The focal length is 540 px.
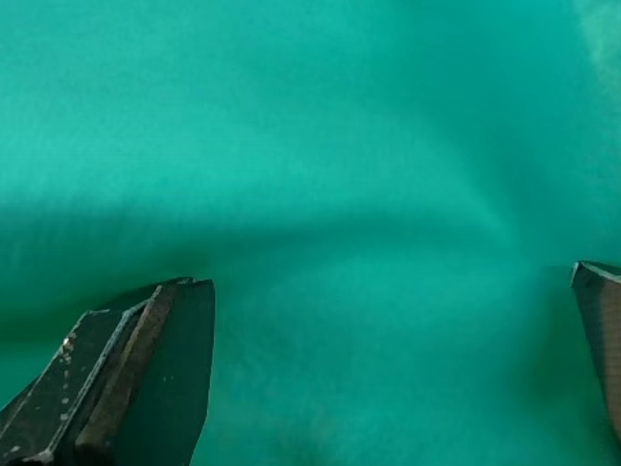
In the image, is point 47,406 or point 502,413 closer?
point 47,406

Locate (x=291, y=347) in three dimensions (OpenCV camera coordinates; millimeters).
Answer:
(-3, 20, 95)

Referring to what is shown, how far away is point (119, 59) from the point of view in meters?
0.10

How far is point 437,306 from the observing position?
0.317ft

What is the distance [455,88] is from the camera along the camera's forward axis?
0.326 ft

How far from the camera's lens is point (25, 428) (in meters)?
0.06

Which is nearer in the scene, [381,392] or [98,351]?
[98,351]

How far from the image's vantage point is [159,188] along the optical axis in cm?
8.9

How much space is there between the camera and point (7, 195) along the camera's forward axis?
0.276 feet

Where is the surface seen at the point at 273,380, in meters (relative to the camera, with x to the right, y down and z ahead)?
(-0.007, 0.026, 0.095)

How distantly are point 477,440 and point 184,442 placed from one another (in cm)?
5.0

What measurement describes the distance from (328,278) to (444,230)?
0.02 metres

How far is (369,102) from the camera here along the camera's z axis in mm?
98

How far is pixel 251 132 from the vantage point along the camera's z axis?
9.4 centimetres

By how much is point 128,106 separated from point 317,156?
3.3cm

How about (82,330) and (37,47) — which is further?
(37,47)

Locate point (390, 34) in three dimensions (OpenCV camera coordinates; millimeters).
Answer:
(15, -36, 101)

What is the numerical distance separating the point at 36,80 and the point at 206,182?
33 mm

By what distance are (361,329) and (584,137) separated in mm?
54

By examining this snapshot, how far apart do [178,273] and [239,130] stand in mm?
26

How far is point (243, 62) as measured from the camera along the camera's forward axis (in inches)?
3.87
